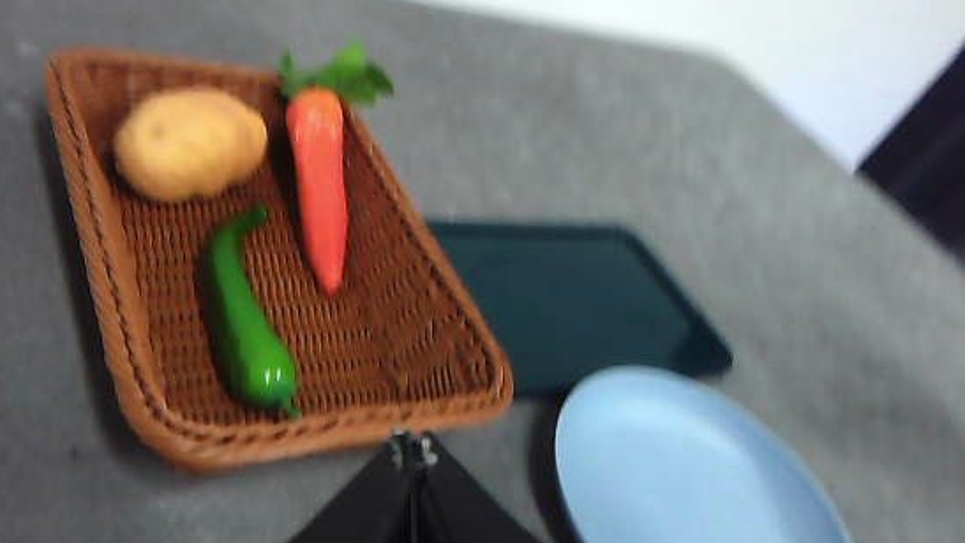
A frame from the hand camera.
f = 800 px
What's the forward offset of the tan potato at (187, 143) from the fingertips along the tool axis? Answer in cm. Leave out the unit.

34

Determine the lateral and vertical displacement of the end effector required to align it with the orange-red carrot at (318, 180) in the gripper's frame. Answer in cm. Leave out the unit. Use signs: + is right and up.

[-6, -3]

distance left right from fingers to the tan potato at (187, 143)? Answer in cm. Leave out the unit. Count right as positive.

-13

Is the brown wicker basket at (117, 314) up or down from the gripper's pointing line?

down

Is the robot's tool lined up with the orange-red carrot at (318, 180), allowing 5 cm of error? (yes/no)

no

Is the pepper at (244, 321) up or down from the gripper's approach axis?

down

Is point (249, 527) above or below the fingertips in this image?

below

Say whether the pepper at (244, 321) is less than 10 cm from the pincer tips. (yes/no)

no

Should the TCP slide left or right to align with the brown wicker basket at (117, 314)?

left

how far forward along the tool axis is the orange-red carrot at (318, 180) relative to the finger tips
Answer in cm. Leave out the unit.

37

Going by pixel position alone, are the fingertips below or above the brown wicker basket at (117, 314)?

below

